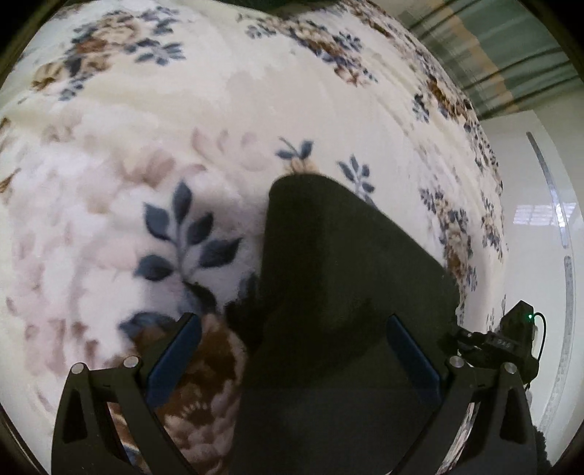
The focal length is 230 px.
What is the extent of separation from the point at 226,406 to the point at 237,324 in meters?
0.061

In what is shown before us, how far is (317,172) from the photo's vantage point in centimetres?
18.1

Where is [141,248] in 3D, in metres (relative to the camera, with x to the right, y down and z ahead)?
(-0.090, 0.003, 0.111)

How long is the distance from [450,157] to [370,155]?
0.938 ft

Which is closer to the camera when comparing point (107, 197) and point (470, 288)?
point (107, 197)

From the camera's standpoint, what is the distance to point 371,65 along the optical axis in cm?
27.8

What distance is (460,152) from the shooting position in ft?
1.324

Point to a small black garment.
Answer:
(339, 285)

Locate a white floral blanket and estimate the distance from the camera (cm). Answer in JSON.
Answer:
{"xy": [219, 102], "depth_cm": 14.9}

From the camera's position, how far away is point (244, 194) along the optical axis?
0.485 feet

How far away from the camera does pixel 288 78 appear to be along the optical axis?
187 millimetres

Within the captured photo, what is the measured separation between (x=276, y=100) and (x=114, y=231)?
0.169 meters

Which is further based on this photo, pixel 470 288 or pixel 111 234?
pixel 470 288

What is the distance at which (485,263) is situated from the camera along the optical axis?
0.402 meters

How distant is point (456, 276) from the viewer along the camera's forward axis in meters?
0.298

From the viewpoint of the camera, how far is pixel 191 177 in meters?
0.131

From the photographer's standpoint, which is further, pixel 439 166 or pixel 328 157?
pixel 439 166

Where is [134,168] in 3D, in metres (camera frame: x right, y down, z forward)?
(-0.103, -0.048, 0.113)
